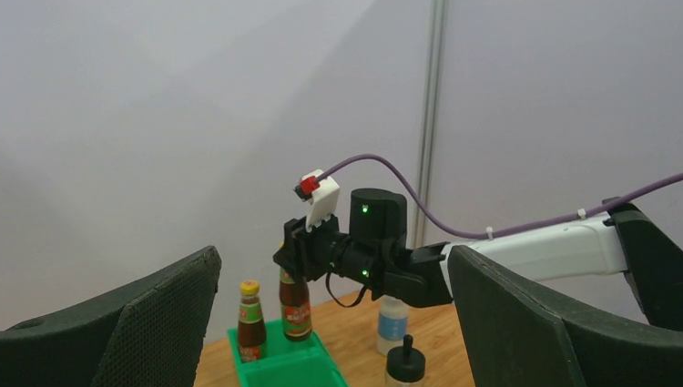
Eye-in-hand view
[INFO] depth to the spot at pixel [428, 314]: 95.0 cm.
[INFO] the spot at pixel [75, 337] distance to camera: 6.2 cm.
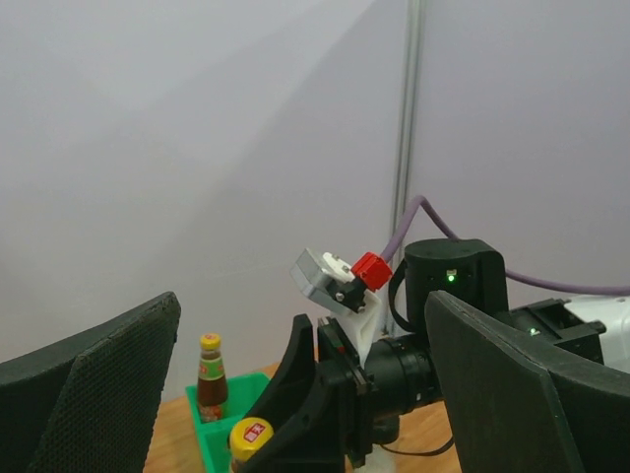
[INFO] depth to the spot at pixel [396, 92]: 103.1 cm.
[INFO] the spot at pixel [285, 264] distance to camera: 92.8 cm.
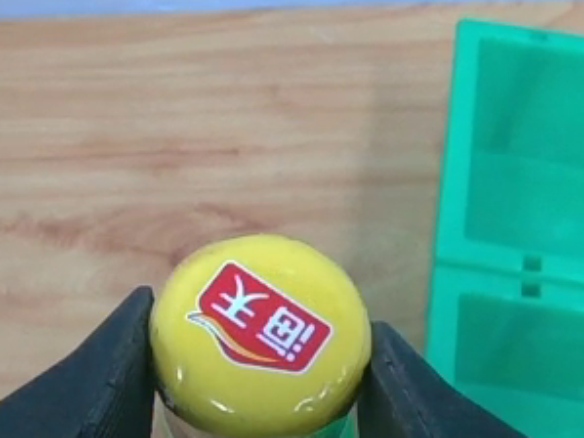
[INFO] depth to the spot at pixel [325, 135]: 42.4 cm.
[INFO] the spot at pixel [151, 266] distance to camera: 38.3 cm.
